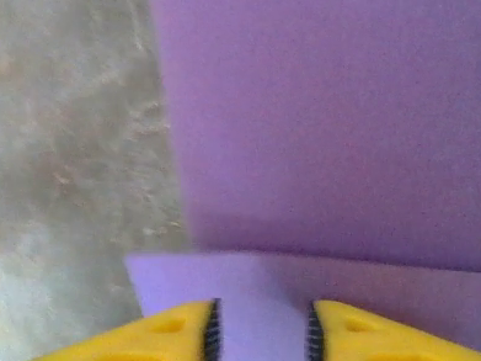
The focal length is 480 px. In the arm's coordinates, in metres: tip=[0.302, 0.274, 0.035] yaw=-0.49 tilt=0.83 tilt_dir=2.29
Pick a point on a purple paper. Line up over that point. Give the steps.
Purple paper: pixel (375, 30)
Going straight down, the gripper lands at: (323, 294)
Offset right in the picture ~ 0.011 m
Offset up in the picture ~ 0.056 m
Picture right, in the arm's axes = (cos(yaw), sin(yaw)) = (cos(-0.49), sin(-0.49)) = (0.882, -0.471)
Picture up, in the arm's axes = (-sin(yaw), cos(yaw)) = (0.471, 0.882)
Move = offset right * picture right + offset up * picture up = 0.011 * (0.882, -0.471) + 0.056 * (0.471, 0.882) = (0.036, 0.044) m
New position = tip + move = (0.302, 0.274) + (0.036, 0.044) = (0.338, 0.318) m
Distance to move = sqrt(0.036**2 + 0.044**2) = 0.057 m
Lined up to begin with (within 0.02 m)? 0.057 >= 0.02, so no
